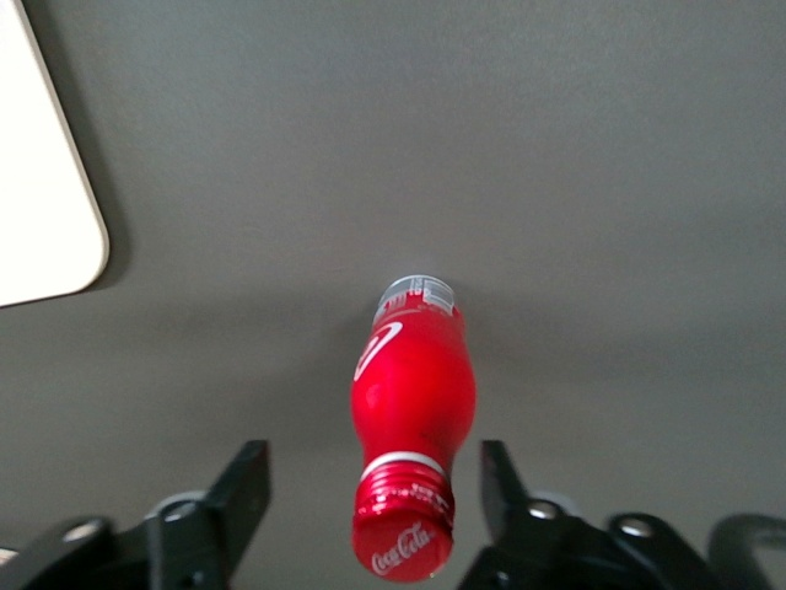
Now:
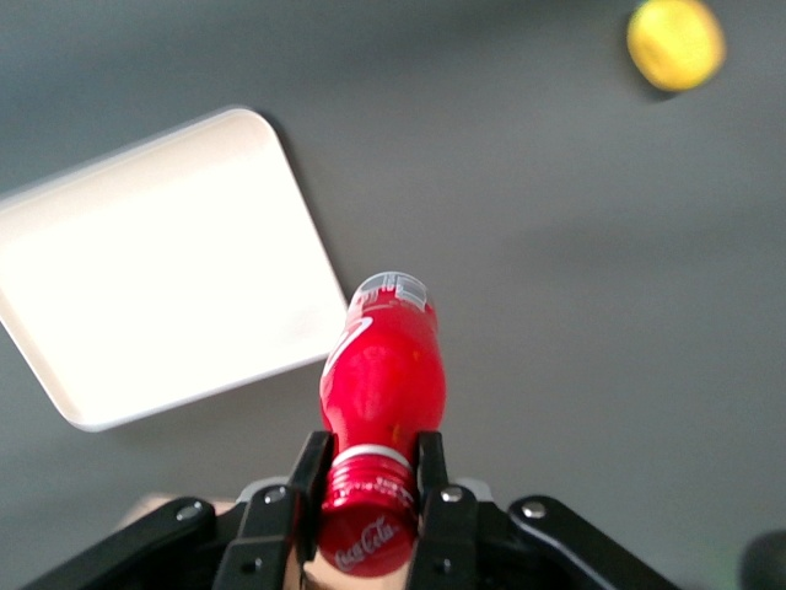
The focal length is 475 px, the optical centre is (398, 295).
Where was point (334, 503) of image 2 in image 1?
moved
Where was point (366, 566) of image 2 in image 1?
moved
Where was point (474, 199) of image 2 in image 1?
[338, 20]
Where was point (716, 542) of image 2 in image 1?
out of view
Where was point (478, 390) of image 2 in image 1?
[319, 386]
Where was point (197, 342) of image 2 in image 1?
out of view
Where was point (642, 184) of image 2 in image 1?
[655, 38]
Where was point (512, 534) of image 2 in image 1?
on the gripper
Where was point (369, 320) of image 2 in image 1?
moved
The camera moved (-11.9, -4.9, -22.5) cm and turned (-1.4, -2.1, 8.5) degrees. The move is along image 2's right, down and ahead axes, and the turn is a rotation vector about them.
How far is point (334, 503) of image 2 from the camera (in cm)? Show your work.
Match in image 1: it moved, so can't triangulate
Depth ≈ 11.8 cm
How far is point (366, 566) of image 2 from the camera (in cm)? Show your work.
Match in image 1: it moved, so can't triangulate
Depth ≈ 12.2 cm
